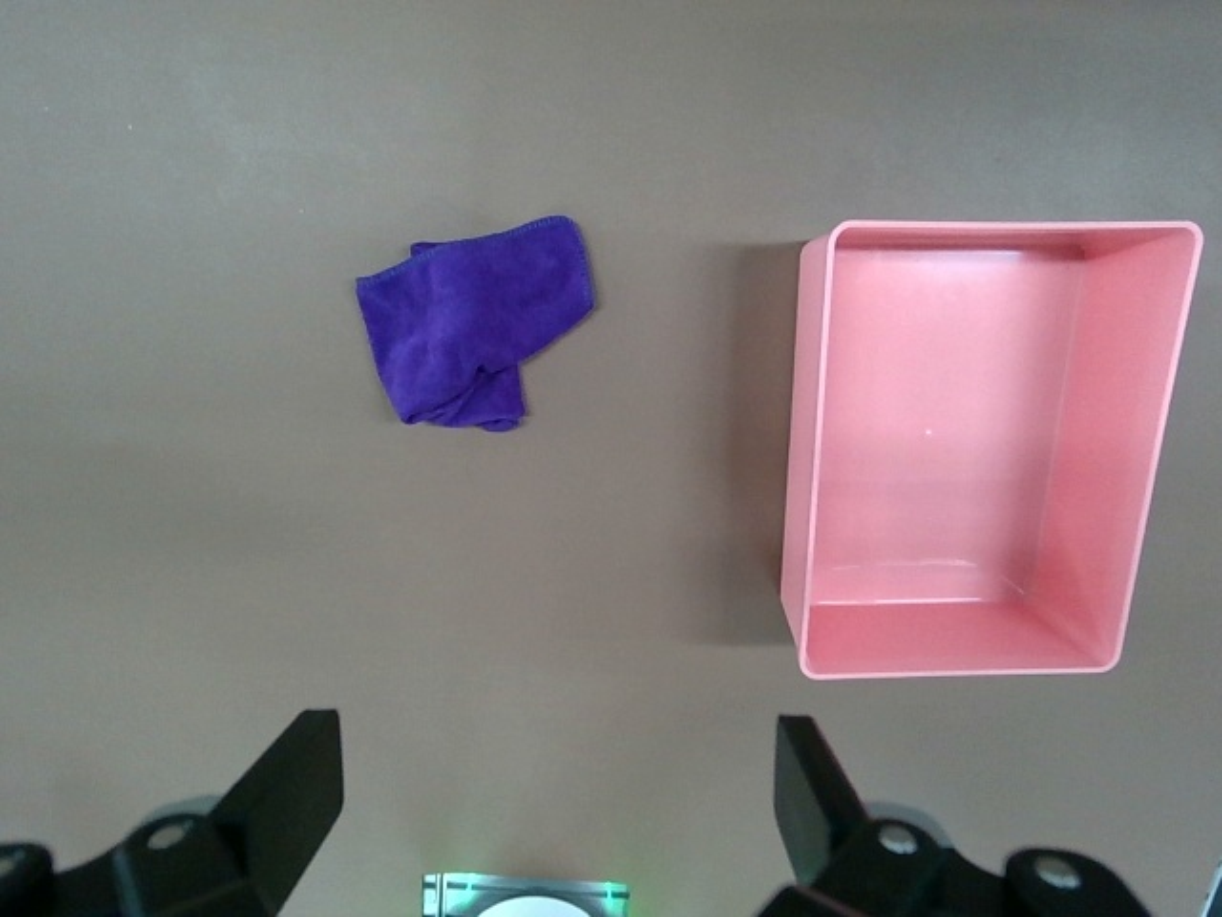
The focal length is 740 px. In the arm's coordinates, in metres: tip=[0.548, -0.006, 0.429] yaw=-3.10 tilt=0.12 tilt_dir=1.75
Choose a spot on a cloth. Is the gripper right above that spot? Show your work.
Cloth: at (476, 319)
Going straight down, the gripper lands at: (587, 408)
Offset right in the image ≈ -0.081 m
Offset up in the image ≈ 0.071 m
Image right, in the arm's axes = (cos(yaw), sin(yaw)) = (cos(-3.10), sin(-3.10)) = (-0.999, -0.042)
Image up, in the arm's axes = (-sin(yaw), cos(yaw)) = (0.042, -0.999)
Move = offset right · image right + offset up · image up = -0.081 · (-0.999, -0.042) + 0.071 · (0.042, -0.999) = (0.084, -0.068) m
New position = tip + move = (0.548, -0.006) + (0.084, -0.068) = (0.632, -0.074) m
Distance to move = √(0.084² + (-0.068)²) = 0.108 m
Lined up (within 0.02 m)? 0.108 ≥ 0.02, so no
